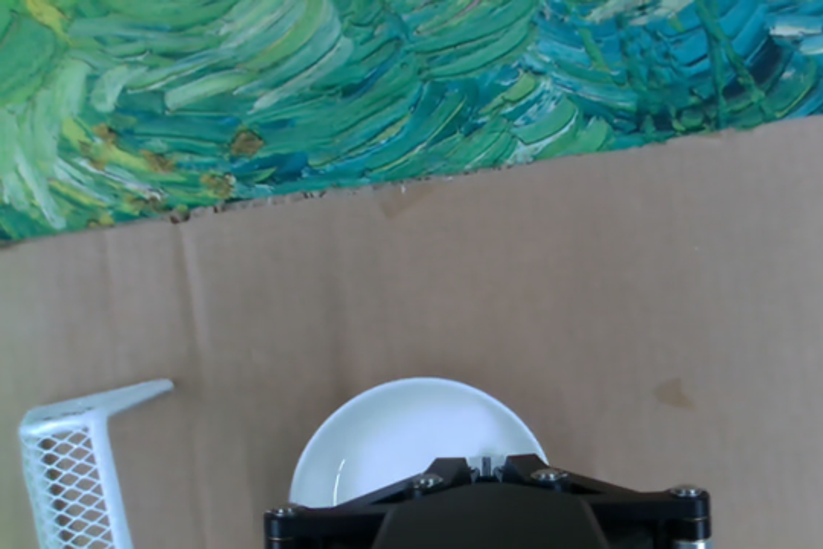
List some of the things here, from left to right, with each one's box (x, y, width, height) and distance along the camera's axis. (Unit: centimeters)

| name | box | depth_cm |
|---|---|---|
| white metal mesh holder | [20, 380, 152, 169] | 26.6 |
| white bowl | [290, 378, 257, 130] | 28.1 |

